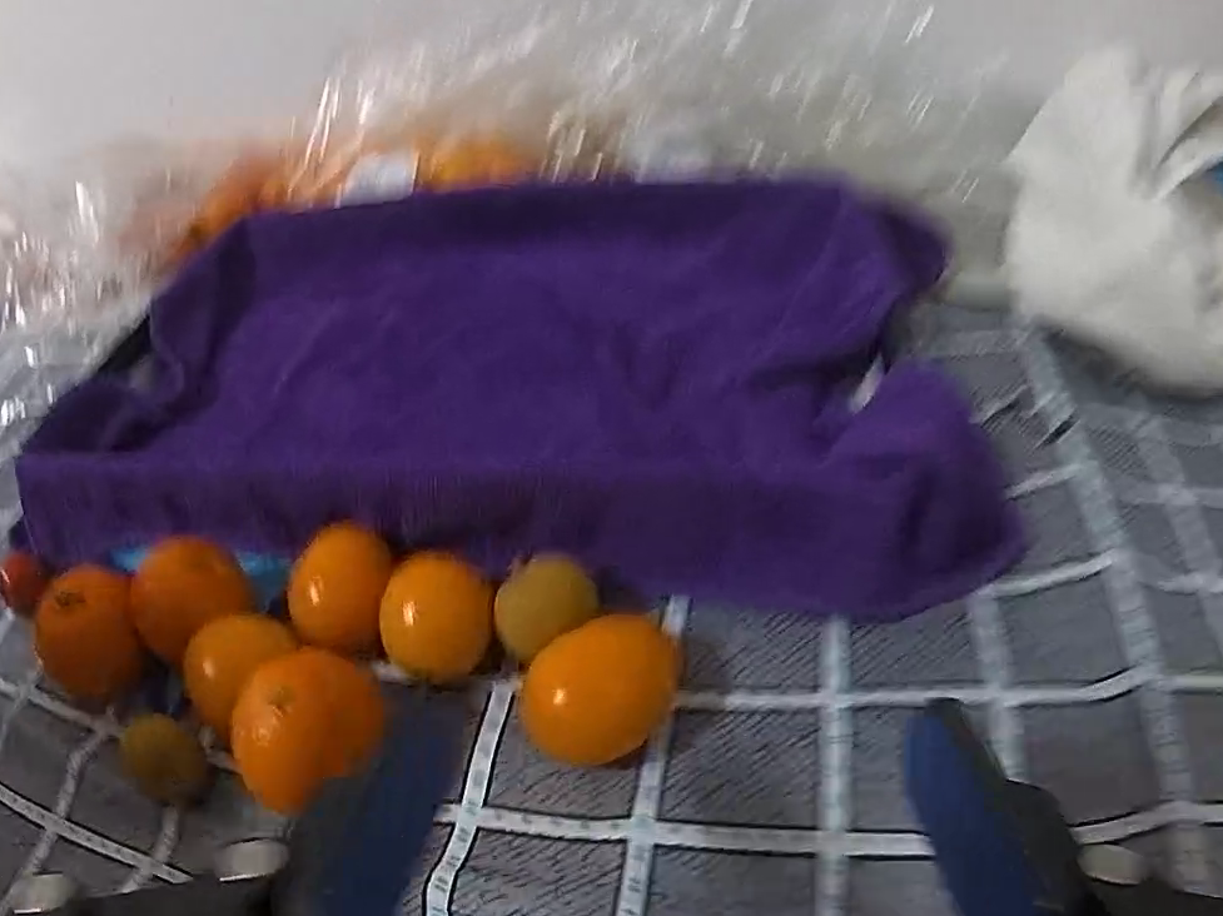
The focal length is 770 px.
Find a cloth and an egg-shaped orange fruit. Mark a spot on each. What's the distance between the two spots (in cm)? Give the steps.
Cloth: pixel (617, 376), depth ≈ 27.5 cm
Egg-shaped orange fruit: pixel (597, 692), depth ≈ 16.7 cm
Gap in the image plane ≈ 8.9 cm
Depth gap = 27.5 - 16.7 = 10.8 cm
Total distance = √(gap in the image plane² + depth gap²) = √(8.9² + 10.8²) = 14.0 cm
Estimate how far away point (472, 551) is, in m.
0.210
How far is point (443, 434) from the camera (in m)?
0.261
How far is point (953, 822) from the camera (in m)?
0.088
